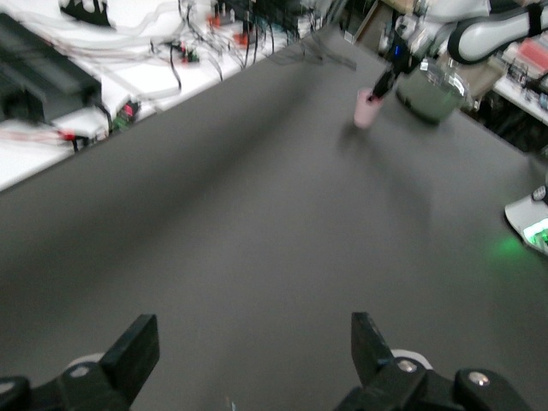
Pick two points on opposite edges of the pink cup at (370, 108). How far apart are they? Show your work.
Actual size ≈ 6.9 cm
Opposite edges: (356, 106), (379, 110)
Size in the image = √((379 - 356)² + (110 - 106)²) = 23 px
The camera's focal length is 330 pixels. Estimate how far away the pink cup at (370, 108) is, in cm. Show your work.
Distance from the camera = focal length · actual size / size in the image = 330 · 6.9 / 23 = 99.0 cm
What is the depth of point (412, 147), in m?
1.089
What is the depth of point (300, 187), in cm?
74.1
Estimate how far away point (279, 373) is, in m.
0.468
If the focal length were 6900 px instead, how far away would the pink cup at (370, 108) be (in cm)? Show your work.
Distance from the camera = focal length · actual size / size in the image = 6900 · 6.9 / 23 = 2070.0 cm
